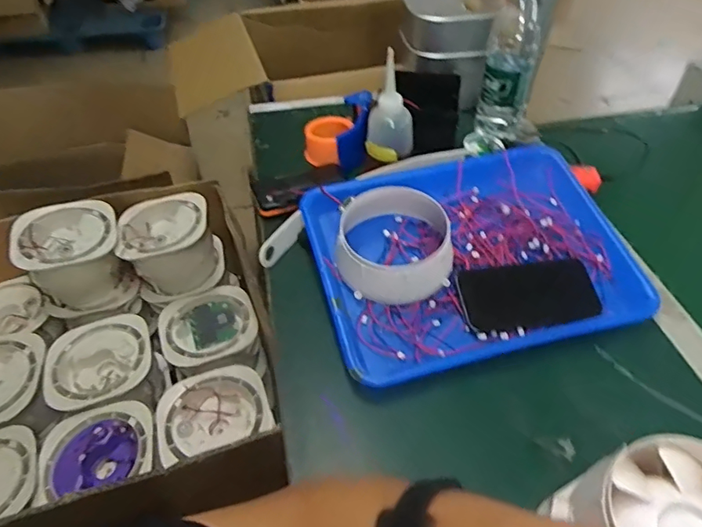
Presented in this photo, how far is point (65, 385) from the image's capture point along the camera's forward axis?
667mm

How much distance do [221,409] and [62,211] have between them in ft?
1.31

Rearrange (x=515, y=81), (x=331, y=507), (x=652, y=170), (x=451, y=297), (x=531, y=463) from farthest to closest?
(x=652, y=170) > (x=515, y=81) > (x=451, y=297) > (x=531, y=463) > (x=331, y=507)

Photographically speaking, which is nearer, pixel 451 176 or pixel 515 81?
pixel 451 176

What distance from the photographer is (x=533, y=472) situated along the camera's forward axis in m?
0.43

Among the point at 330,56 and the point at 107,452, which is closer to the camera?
the point at 107,452

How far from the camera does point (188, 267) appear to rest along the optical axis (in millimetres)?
785

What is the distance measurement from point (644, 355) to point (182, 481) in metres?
0.47

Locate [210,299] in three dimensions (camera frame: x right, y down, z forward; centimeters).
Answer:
(-21.9, 5.7, 78.0)

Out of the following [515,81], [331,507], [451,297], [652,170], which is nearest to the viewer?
[331,507]

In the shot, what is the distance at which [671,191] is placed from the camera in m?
1.08

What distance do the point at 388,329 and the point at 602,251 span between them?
10.27 inches

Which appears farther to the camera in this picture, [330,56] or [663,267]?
[330,56]

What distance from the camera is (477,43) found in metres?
0.72

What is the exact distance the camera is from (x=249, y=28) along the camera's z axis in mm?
1124

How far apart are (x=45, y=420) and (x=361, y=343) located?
0.46 m

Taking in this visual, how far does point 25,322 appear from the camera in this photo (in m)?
0.76

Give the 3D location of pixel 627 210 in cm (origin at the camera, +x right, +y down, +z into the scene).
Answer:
(62.6, -11.9, 113.3)

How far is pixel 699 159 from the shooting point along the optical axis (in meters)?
1.02

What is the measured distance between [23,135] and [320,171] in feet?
3.27

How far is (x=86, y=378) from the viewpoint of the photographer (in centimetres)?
71.8

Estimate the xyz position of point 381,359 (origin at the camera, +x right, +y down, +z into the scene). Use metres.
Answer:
(0.030, 0.094, 0.490)

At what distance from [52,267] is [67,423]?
214mm
